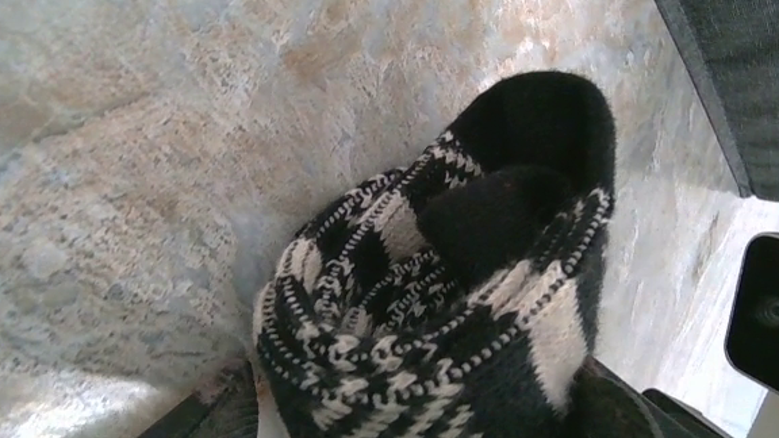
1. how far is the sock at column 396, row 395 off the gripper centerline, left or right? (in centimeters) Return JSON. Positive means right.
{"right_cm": -0.2}
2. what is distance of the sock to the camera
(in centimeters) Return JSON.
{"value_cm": 6.7}
